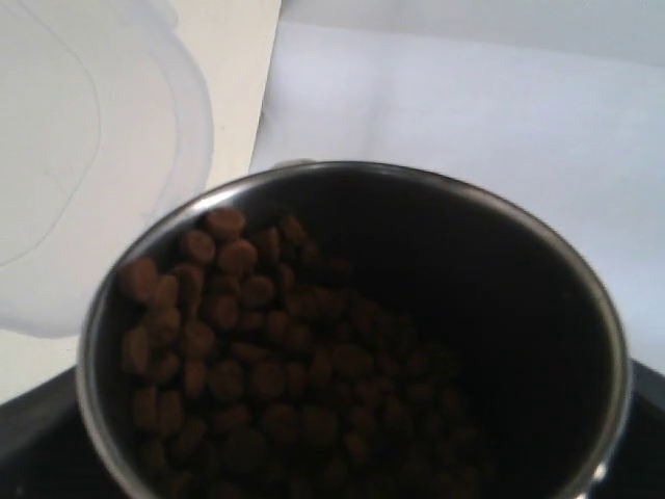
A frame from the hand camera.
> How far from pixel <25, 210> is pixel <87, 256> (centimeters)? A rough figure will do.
The actual distance between pixel <87, 256> and pixel <25, 210> is close to 5 centimetres.
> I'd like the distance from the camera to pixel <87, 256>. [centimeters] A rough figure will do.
Pixel <87, 256> is at a depth of 33 centimetres.
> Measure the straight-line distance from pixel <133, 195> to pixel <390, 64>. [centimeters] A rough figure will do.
Measured point to point, pixel <133, 195> and pixel <390, 64> are 23 centimetres apart.
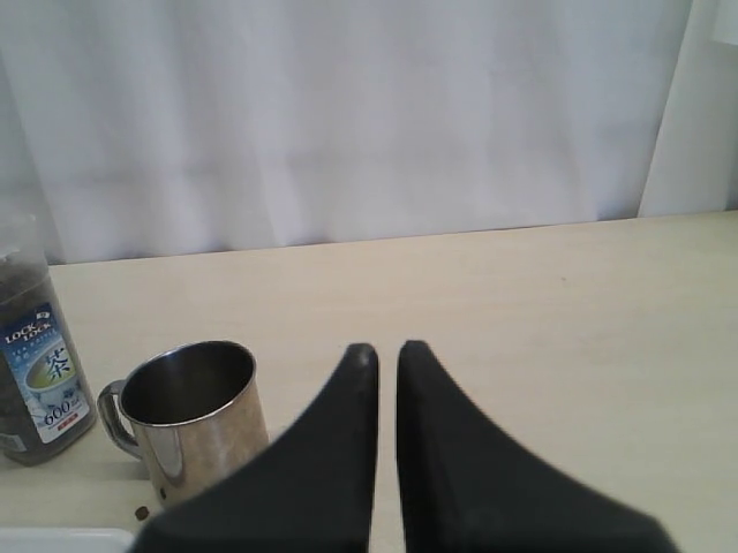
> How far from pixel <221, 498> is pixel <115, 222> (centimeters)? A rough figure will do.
The actual distance between pixel <115, 222> and pixel <221, 498> is close to 73 centimetres.
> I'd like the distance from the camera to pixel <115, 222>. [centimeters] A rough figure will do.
Pixel <115, 222> is at a depth of 72 centimetres.
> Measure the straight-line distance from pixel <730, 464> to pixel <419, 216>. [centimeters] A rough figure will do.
Measured point to point, pixel <730, 464> and pixel <419, 216> are 42 centimetres apart.
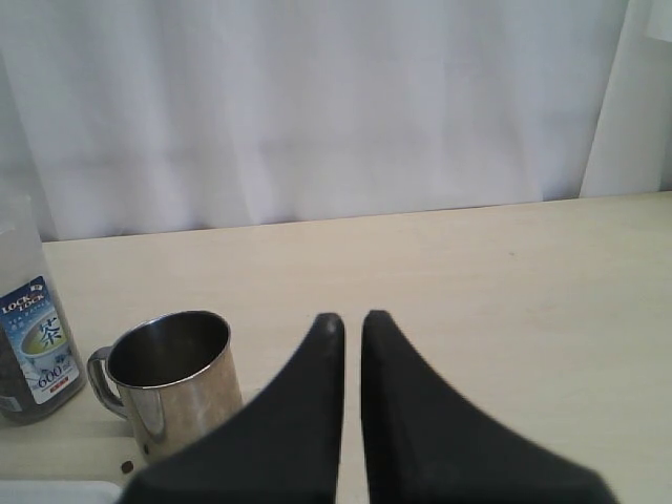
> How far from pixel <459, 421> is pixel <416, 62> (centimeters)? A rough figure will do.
The actual distance between pixel <416, 62> and pixel <459, 421> is close to 60 centimetres.
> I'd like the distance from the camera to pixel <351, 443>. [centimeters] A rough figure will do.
Pixel <351, 443> is at a depth of 36 centimetres.
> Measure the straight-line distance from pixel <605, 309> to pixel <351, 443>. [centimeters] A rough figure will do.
Measured point to point, pixel <605, 309> and pixel <351, 443> are 28 centimetres apart.
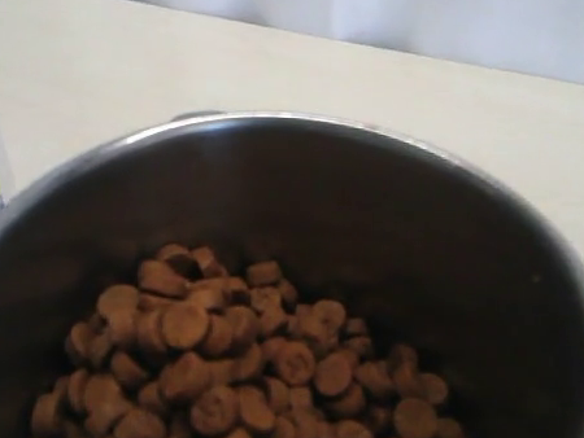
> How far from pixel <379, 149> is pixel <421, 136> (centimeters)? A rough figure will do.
The actual distance between pixel <421, 136> and pixel <379, 149> is close to 34 centimetres.
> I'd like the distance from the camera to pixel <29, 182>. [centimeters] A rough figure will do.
Pixel <29, 182> is at a depth of 38 centimetres.
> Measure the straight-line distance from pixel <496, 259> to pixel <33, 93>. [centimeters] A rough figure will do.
Measured point to point, pixel <496, 259> and pixel <33, 93> are 42 centimetres apart.
